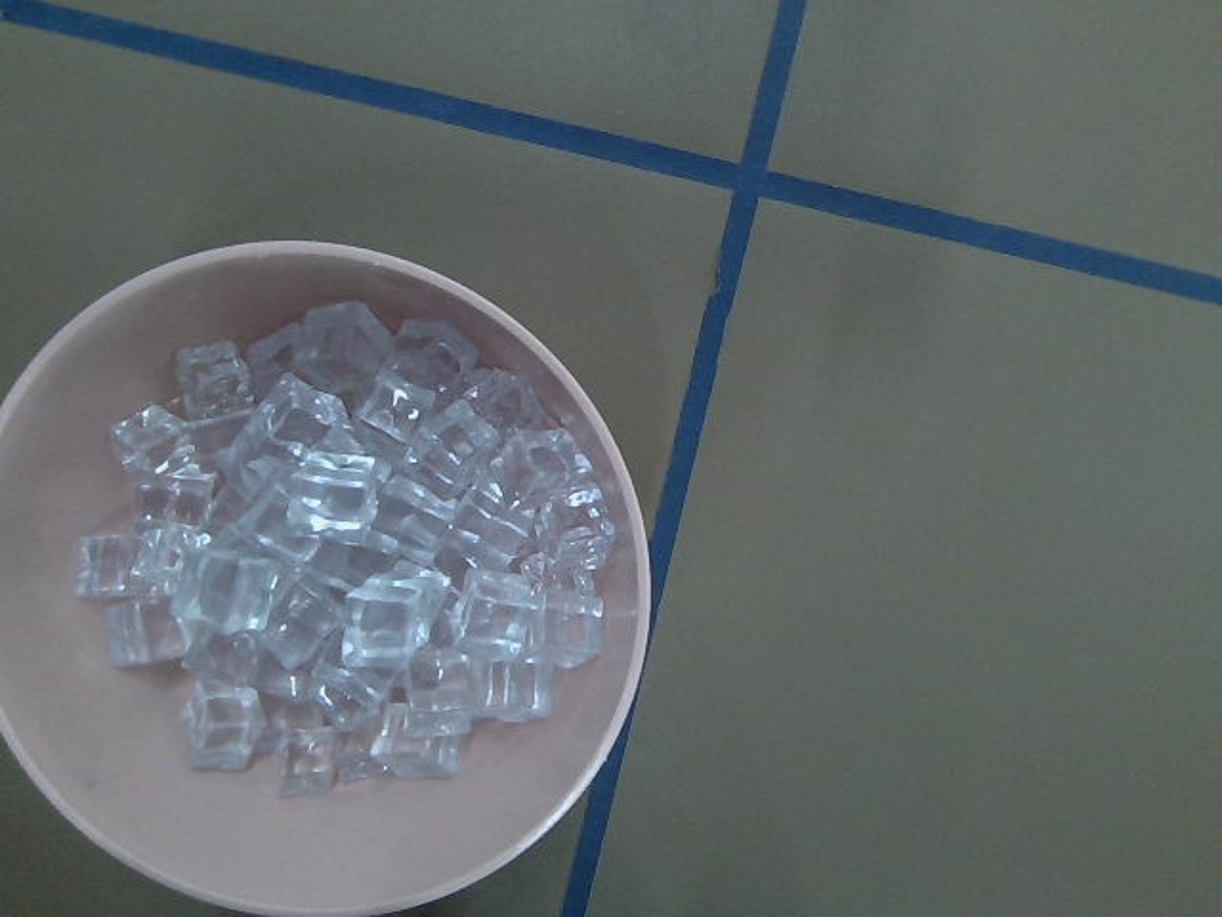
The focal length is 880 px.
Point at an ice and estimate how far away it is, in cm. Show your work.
Position in the image: (222, 717)
Edge pixels: (224, 684), (224, 768)
Size in the image = 768 - 684 = 84 px
True size ≈ 2.9 cm
Depth = focal length * true size / size in the image = 880 * 2.9 / 84 = 30.4 cm
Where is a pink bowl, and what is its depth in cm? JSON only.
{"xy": [90, 726], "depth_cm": 28.7}
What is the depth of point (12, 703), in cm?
26.5
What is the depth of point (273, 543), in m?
0.29
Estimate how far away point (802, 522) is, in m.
0.35
